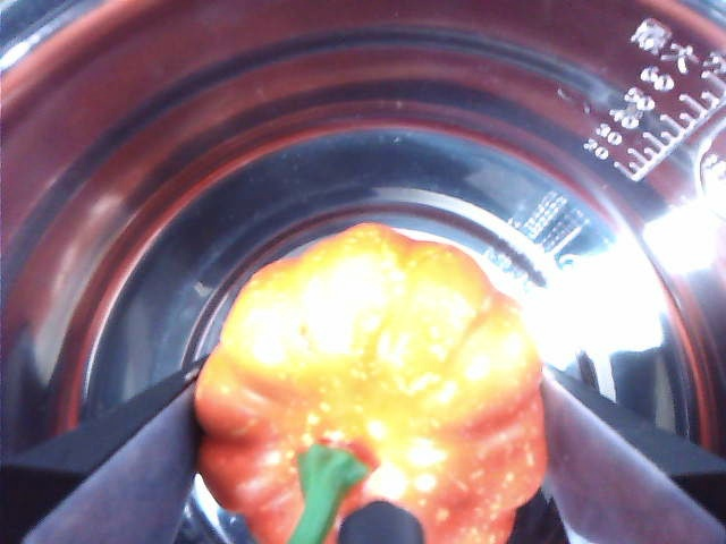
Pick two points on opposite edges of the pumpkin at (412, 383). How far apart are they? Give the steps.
True size ≈ 6.7 cm
Edges: (196, 383), (539, 383)
Size in the image = 539 − 196 = 343 px
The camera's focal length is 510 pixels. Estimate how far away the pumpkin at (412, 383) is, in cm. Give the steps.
Distance = focal length × true size / size in the image = 510 × 6.7 / 343 = 10.0 cm
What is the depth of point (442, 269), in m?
0.10
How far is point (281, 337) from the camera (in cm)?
9.3
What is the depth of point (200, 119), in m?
0.15
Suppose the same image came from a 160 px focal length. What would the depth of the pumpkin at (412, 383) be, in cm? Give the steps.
Distance = focal length × true size / size in the image = 160 × 6.7 / 343 = 3.1 cm
